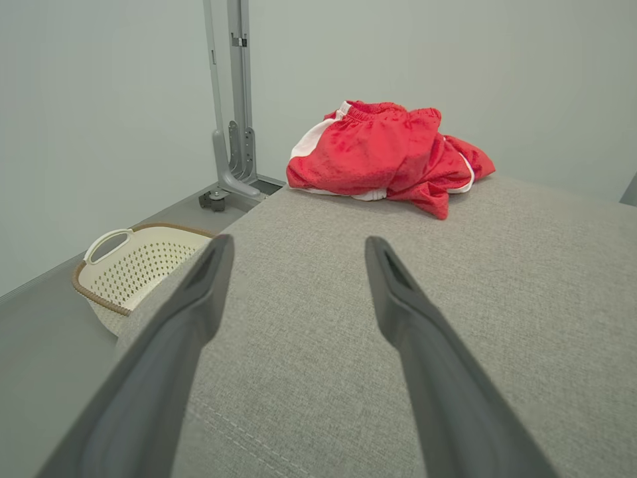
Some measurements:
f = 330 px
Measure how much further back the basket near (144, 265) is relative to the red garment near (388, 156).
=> 35.5cm.
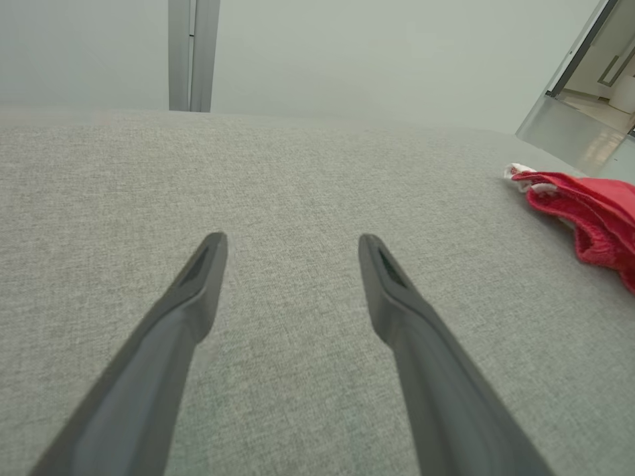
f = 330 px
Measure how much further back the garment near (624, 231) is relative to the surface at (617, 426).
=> 8.7cm.
